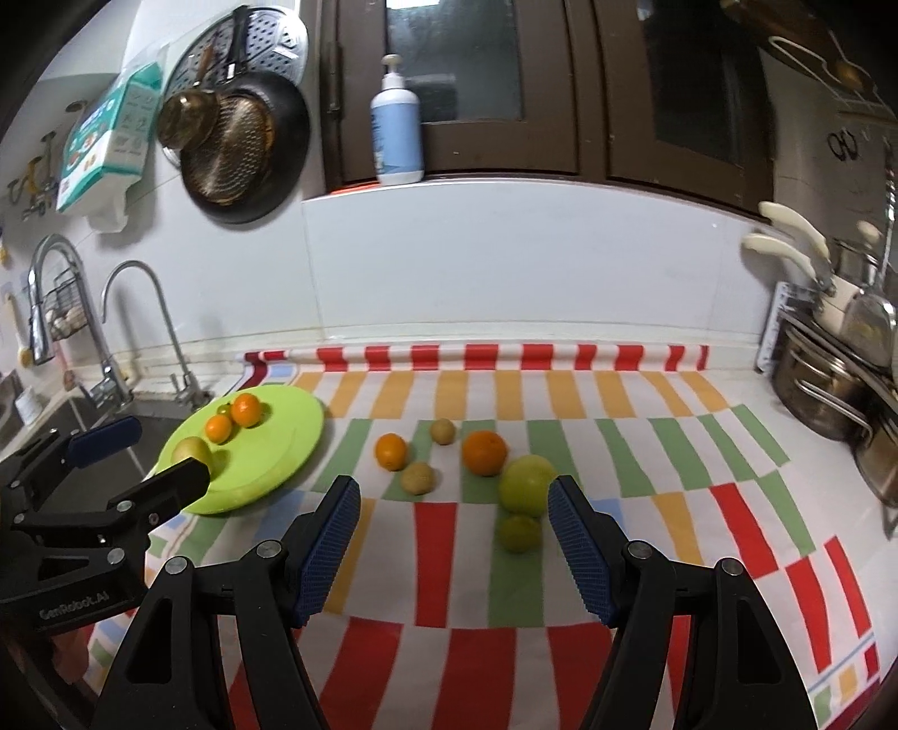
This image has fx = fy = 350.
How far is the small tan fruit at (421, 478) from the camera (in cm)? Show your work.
Physical span ≈ 3.0 cm
Opposite edges: (400, 478), (435, 478)
Span in the image = 435 - 400 = 35 px
Depth = focal length * physical span / span in the image = 350 * 3.0 / 35 = 30.0 cm
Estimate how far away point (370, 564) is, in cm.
22.9
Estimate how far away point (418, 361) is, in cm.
47.2
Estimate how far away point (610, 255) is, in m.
0.396
